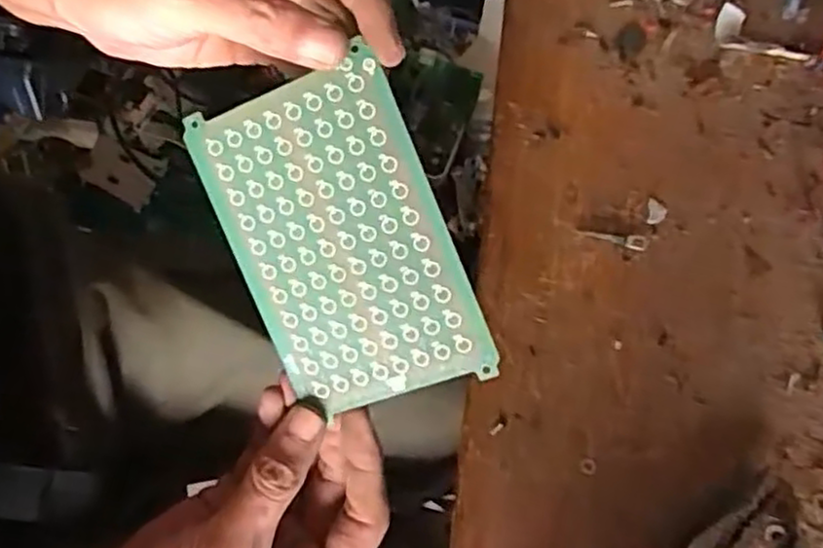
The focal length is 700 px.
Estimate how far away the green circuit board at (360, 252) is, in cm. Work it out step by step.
Opposite edges: (275, 88), (409, 394)
Physical span ≈ 12.8 cm
Span in the image = √((409 - 275)² + (394 - 88)²) = 334 px
Distance = focal length · physical span / span in the image = 700 · 12.8 / 334 = 26.8 cm
